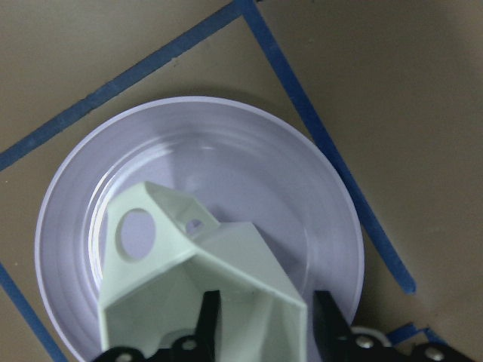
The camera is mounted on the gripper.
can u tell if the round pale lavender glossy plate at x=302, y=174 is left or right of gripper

right

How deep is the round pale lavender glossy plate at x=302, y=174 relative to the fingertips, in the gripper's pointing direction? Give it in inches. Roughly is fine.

2 in

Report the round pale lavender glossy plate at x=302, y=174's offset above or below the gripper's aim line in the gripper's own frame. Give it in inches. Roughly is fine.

2 in up

